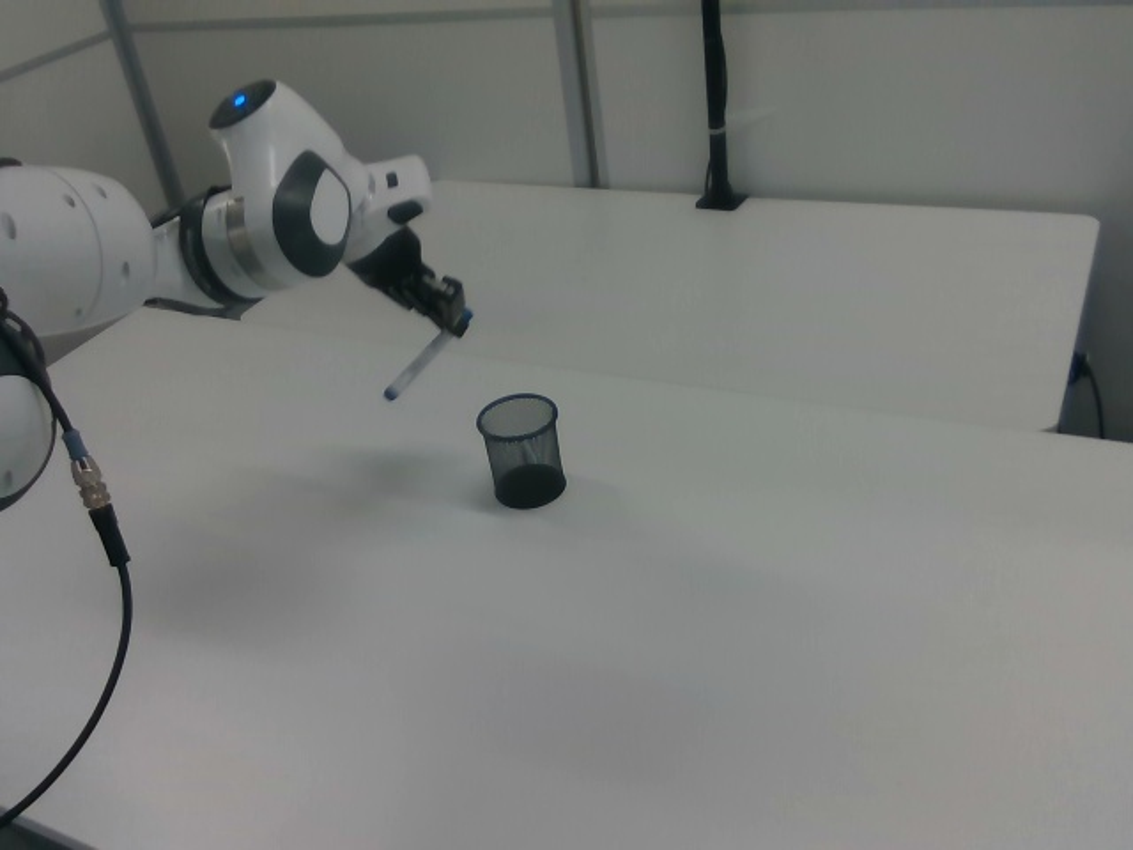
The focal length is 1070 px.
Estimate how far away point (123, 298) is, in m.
0.723
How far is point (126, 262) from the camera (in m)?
0.711
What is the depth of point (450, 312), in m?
1.124
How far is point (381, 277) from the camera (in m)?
1.074
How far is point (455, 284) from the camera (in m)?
1.100
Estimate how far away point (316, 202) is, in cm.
91.4
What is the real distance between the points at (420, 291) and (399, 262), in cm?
5.1
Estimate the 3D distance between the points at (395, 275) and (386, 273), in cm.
0.9
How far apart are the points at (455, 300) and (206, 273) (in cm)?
27.3
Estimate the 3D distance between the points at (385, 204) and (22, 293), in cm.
41.9
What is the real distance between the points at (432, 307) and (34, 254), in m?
0.527
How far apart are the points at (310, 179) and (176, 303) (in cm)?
16.7
